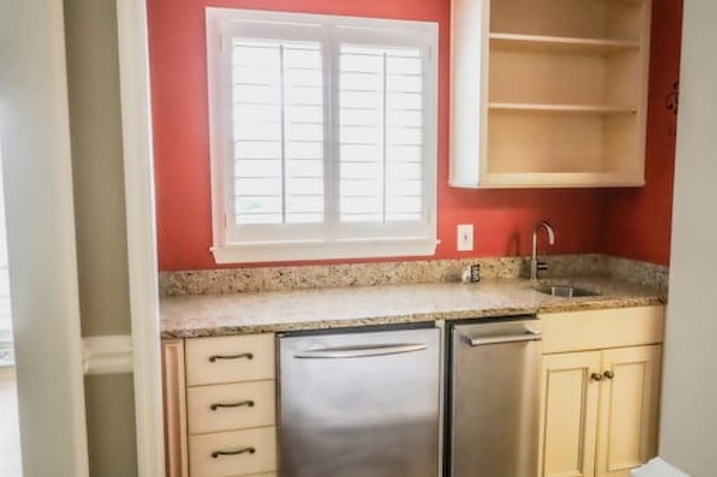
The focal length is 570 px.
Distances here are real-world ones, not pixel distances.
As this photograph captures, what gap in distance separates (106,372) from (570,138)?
2566 mm

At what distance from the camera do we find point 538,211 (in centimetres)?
309

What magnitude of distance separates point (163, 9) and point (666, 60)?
2.37m

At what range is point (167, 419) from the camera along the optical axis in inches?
80.9

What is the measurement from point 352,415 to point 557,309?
3.17 feet

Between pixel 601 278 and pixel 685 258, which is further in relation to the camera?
pixel 601 278

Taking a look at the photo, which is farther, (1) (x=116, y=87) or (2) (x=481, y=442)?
(2) (x=481, y=442)

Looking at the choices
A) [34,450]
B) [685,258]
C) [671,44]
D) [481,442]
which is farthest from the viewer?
[671,44]

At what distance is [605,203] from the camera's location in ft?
10.5

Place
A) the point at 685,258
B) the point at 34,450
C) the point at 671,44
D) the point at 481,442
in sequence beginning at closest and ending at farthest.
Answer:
the point at 685,258 → the point at 34,450 → the point at 481,442 → the point at 671,44

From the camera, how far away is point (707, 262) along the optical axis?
624 millimetres

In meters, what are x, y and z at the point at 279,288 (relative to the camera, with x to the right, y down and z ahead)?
(-0.38, 0.24, 2.72)

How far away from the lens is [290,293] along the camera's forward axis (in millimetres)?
2651

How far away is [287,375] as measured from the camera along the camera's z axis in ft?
6.99

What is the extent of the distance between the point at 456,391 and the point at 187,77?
70.1 inches

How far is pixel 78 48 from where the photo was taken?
4.40 ft

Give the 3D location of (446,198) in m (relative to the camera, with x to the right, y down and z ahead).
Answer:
(0.45, -0.20, 2.94)

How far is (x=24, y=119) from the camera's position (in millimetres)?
1256

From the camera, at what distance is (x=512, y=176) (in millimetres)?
2685

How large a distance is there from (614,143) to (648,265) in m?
0.66

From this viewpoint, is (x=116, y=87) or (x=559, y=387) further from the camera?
(x=559, y=387)

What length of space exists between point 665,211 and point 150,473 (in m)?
2.57

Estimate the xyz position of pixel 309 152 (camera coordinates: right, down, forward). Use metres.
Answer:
(-0.23, -0.41, 2.71)
